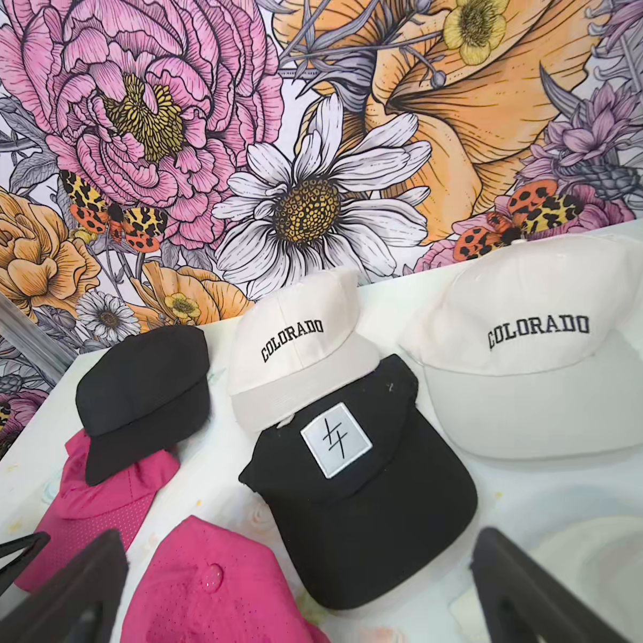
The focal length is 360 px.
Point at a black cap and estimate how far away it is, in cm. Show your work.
Position in the image: (367, 523)
Endpoints: (282, 537), (443, 440)
Size in the image = √((443 - 282)² + (537 - 440)²) = 188 px
Actual size ≈ 16.7 cm
Distance from the camera = focal length × actual size / size in the image = 360 × 16.7 / 188 = 32.0 cm
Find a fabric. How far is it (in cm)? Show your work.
Position in the image: (299, 353)
Endpoints: (229, 382), (358, 312)
Size in the image = √((358 - 229)² + (382 - 312)²) = 147 px
Actual size ≈ 18.8 cm
Distance from the camera = focal length × actual size / size in the image = 360 × 18.8 / 147 = 46.0 cm
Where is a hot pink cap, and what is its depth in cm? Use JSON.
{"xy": [113, 505], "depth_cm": 41.4}
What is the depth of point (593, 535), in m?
0.208
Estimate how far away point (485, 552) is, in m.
0.087
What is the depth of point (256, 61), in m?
0.396
